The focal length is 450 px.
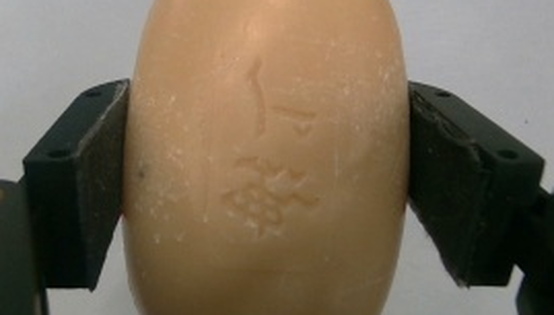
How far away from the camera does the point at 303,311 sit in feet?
0.280

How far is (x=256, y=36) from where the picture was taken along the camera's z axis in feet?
0.269

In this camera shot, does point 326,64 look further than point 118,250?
No

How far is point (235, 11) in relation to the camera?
0.083 m

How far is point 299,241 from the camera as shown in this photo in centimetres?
8.2

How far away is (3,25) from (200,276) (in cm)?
16.1

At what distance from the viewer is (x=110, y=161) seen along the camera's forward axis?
85 mm

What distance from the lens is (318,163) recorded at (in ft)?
0.271

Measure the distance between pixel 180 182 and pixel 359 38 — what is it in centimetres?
4.5

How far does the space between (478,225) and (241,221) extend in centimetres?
4.0

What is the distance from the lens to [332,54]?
85mm

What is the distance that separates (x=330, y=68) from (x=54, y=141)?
0.051m

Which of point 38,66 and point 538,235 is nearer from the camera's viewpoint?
point 538,235

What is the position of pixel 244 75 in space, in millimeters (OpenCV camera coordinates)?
(-6, -15, 81)

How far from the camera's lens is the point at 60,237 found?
2.88 inches

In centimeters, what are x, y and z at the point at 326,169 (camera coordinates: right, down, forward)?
(0.9, 0.2, 8.3)

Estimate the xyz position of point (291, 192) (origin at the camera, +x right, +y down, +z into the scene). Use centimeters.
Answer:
(0.2, 0.6, 8.1)

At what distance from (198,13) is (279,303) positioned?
5.7 cm

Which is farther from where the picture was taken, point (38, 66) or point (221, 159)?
point (38, 66)

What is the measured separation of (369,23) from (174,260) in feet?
0.200

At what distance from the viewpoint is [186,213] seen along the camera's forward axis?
82 mm
